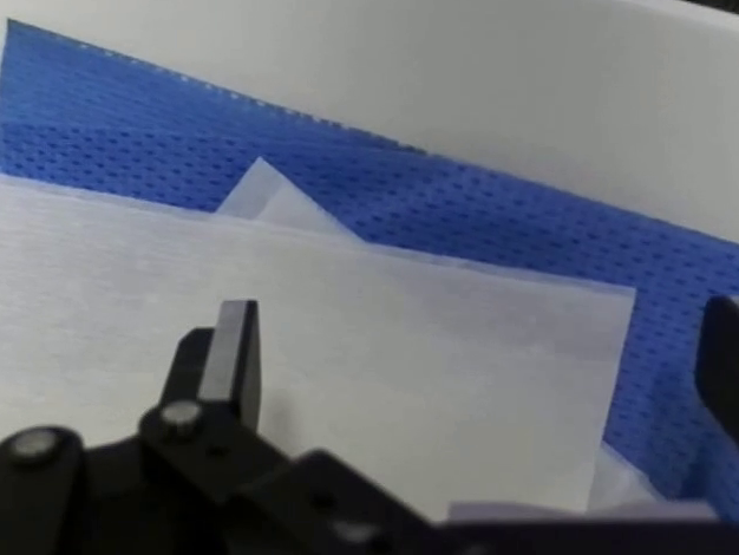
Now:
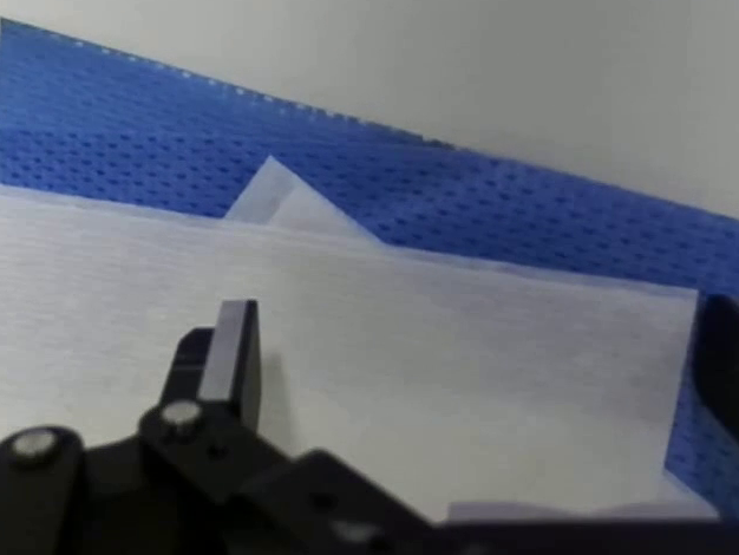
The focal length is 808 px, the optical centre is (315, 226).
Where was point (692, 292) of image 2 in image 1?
[631, 289]
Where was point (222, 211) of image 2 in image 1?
[214, 205]
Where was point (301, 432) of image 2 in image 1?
[284, 405]
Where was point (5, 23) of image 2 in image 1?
[12, 23]
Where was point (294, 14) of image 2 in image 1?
[284, 28]
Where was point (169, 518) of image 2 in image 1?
on the gripper
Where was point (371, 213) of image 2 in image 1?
[350, 210]
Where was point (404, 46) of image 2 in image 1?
[383, 61]
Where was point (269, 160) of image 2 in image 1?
[259, 159]
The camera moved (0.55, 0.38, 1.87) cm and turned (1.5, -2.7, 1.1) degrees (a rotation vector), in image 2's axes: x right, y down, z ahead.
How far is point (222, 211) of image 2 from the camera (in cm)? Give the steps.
In image 1: (214, 205)
Lens distortion: small
With the camera's turn undone = (214, 205) rotated by (-1.5, 2.7, -1.1) degrees = (252, 228)
Parallax in x = 252 − 222 = 30 px
Pixels from centre = 252 − 315 = -63 px
Depth = (focal length × move right − pixels from centre × move ahead) ÷ parallax = (808 × 0.55 − (-63) × 1.87) ÷ 30 = (444.4 − (-117.81)) ÷ 30 = 562.21 ÷ 30 = 18.7 cm
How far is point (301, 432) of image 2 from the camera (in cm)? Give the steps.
In image 1: (284, 405)
Lens distortion: small
With the camera's turn undone = (284, 405) rotated by (-1.5, 2.7, -1.1) degrees = (326, 427)
Parallax in x = 326 − 301 = 25 px
Pixels from centre = 326 − 315 = 11 px
Depth = (focal length × move right − pixels from centre × move ahead) ÷ parallax = (808 × 0.55 − 11 × 1.87) ÷ 25 = (444.4 − 20.57) ÷ 25 = 423.83 ÷ 25 = 17.0 cm
